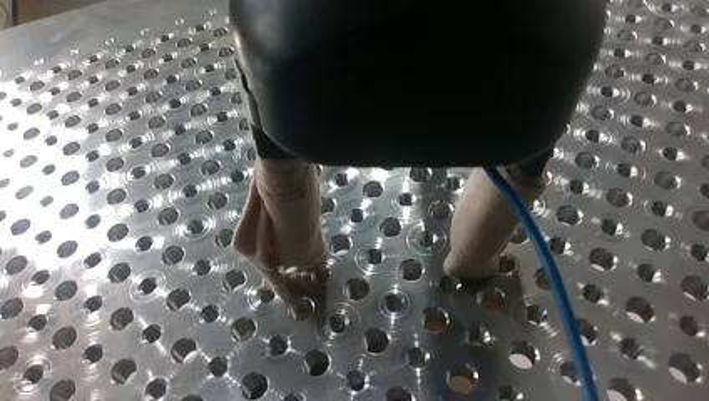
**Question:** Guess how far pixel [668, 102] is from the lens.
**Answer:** around 0.210 metres

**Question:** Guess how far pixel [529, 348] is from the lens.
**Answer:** around 0.155 metres

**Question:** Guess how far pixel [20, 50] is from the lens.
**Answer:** around 0.293 metres

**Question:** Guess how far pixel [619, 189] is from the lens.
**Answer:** around 0.187 metres

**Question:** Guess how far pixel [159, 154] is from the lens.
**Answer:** around 0.228 metres

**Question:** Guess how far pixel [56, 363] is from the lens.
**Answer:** around 0.170 metres

